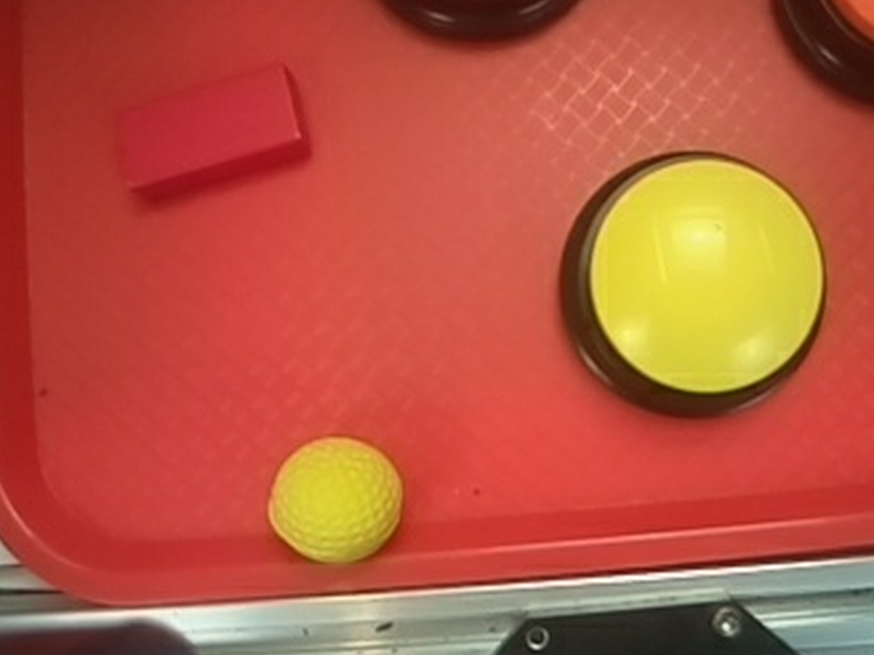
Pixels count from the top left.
The red block at 230,126 width?
Options: 14 millimeters | 31 millimeters
Answer: 31 millimeters
how long the red block at 230,126 is?
Options: 60 millimeters | 28 millimeters
Answer: 60 millimeters
